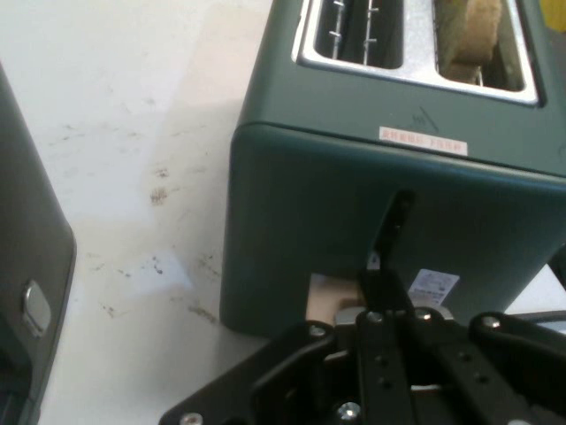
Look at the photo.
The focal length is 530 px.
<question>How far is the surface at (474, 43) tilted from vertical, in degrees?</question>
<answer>7°</answer>
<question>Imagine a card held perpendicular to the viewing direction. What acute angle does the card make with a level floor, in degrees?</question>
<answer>39°</answer>
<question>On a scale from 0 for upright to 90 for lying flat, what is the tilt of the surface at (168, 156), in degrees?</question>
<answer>90°</answer>
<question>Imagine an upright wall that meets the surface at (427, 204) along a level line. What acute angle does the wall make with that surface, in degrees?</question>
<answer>0°</answer>
